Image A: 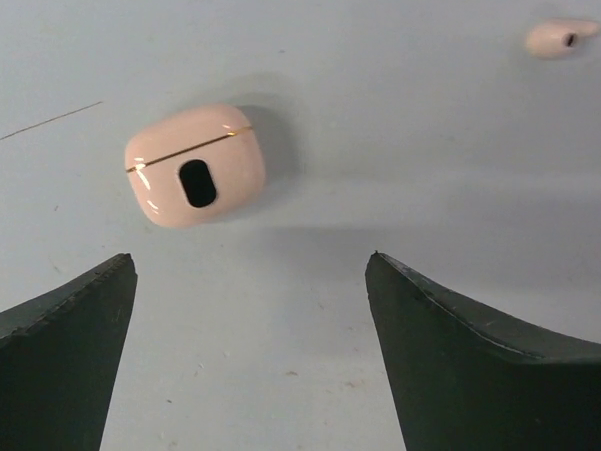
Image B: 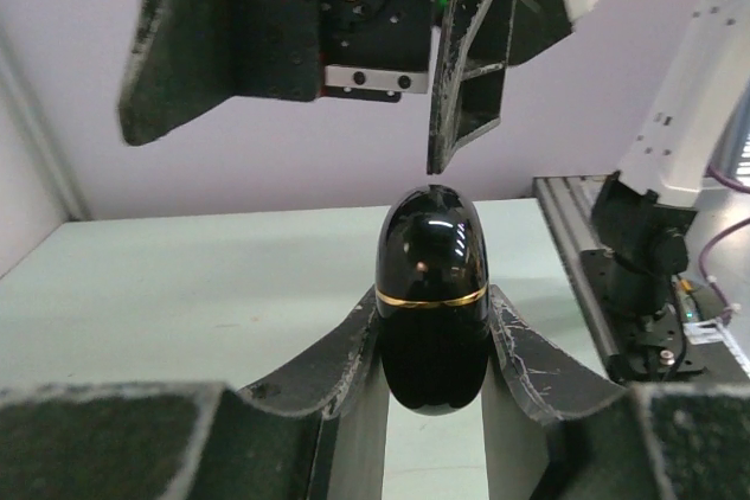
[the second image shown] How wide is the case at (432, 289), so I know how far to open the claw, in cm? 2.2 cm
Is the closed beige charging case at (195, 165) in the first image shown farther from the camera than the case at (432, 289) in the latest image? yep
